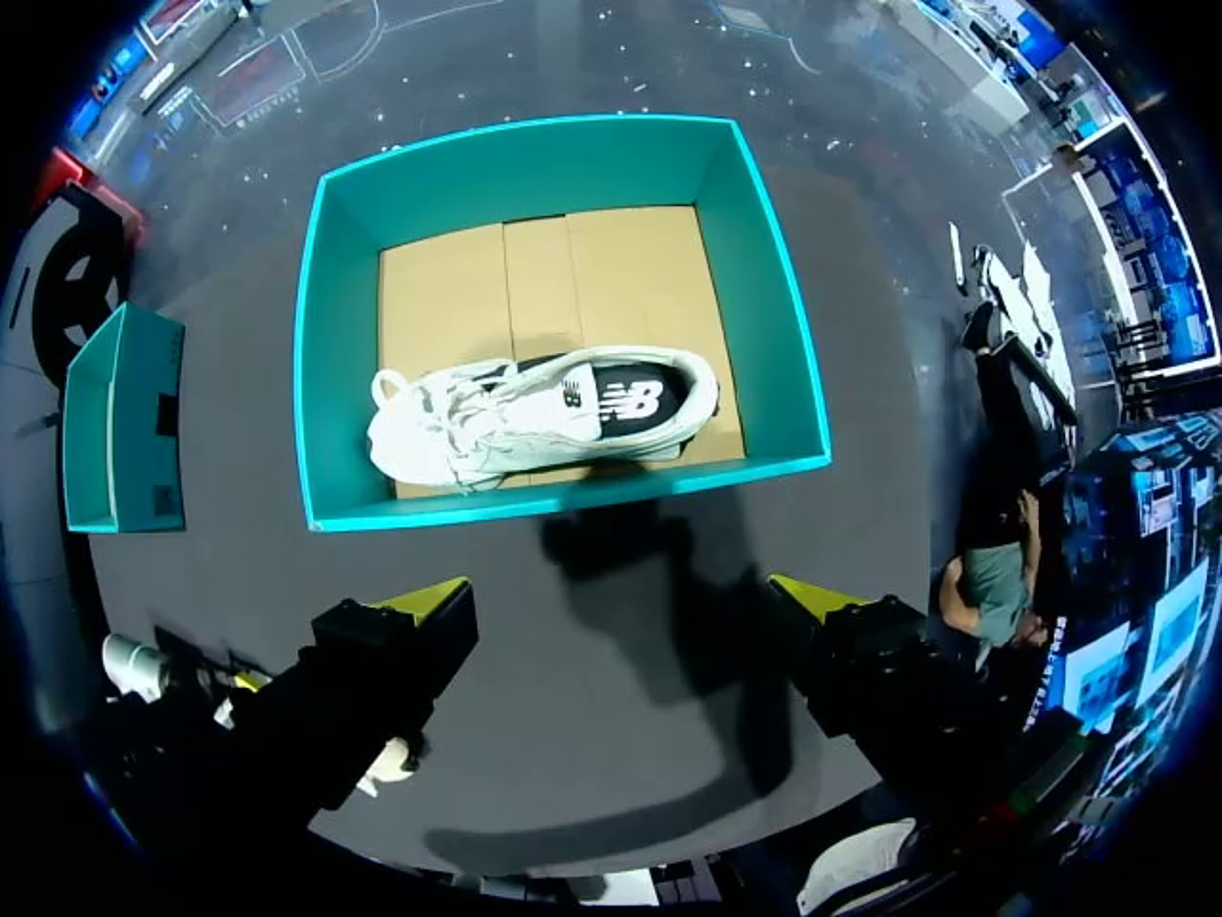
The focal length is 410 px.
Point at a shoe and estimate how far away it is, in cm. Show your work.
Position in the image: (472, 425)
Opposite edges: (537, 361), (549, 464)
Size in pixels = √((549 − 537)² + (464 − 361)²) = 104 px
Physical size ≈ 7.2 cm
Distance = focal length × physical size / size in pixels = 410 × 7.2 / 104 = 28.4 cm
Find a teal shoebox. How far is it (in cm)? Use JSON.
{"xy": [524, 170], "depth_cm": 30.1}
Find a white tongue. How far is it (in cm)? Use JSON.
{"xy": [562, 409], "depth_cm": 27.1}
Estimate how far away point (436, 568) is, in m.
0.354
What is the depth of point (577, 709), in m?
0.358
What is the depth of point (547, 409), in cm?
27.4
